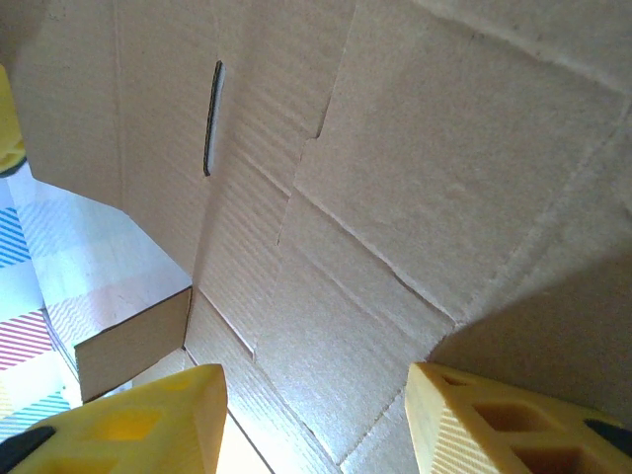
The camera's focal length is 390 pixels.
depth of pixel (156, 450)
Report lengths in inches. 2.3 inches
Estimate depth: pixel (158, 414). Report lengths in inches. 2.7 inches
Say the depth of pixel (531, 256). Report lengths in inches. 2.7 inches
What's the distance to pixel (190, 187) from the camera position, in inches? 5.9 inches
Give me the direct distance from pixel (190, 187) to pixel (545, 84). Report lengths in inches. 4.8 inches
What's the extra depth of pixel (292, 415) beyond pixel (298, 102), in inches? 1.9 inches
I'm wondering how far pixel (156, 450) is from pixel (292, 415). Report lengths in inches. 3.8 inches
